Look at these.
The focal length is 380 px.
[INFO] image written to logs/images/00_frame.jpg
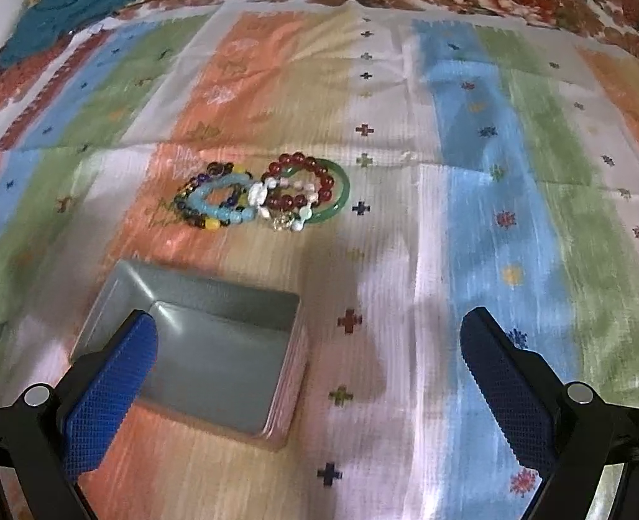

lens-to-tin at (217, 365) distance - 27.0 cm
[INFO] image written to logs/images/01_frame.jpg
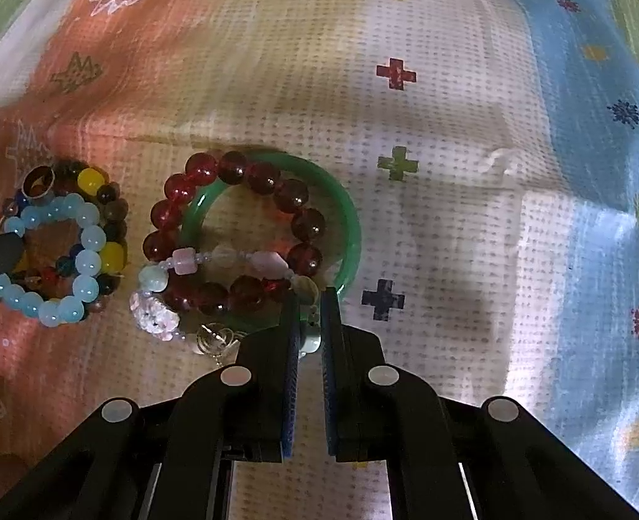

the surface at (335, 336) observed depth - 9.3 cm
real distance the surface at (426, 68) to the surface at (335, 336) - 14.5 cm
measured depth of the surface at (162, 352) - 14.2 cm
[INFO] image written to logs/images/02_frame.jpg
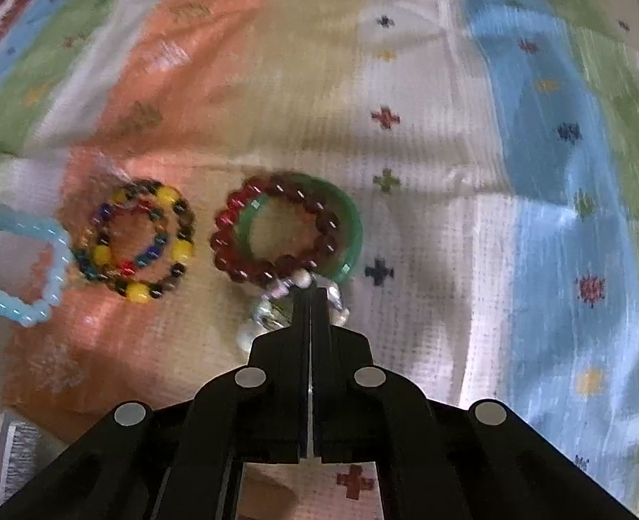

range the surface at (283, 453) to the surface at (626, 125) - 36.5 cm
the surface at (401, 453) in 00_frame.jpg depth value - 22.5 cm
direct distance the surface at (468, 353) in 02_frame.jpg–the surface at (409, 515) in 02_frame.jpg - 15.9 cm
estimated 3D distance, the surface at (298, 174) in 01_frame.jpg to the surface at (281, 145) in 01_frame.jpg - 1.7 cm
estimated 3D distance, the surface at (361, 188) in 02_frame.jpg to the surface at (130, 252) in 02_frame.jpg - 15.0 cm
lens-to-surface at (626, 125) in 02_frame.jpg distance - 24.4 cm
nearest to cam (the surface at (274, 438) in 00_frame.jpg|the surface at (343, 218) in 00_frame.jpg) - the surface at (274, 438) in 00_frame.jpg
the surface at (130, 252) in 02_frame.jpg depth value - 22.3 cm
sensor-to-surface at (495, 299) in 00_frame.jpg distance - 29.2 cm
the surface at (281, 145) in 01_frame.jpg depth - 15.3 cm
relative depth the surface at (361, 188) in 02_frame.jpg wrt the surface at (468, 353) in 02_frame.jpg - 3.3 cm
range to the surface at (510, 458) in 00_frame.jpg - 22.2 cm
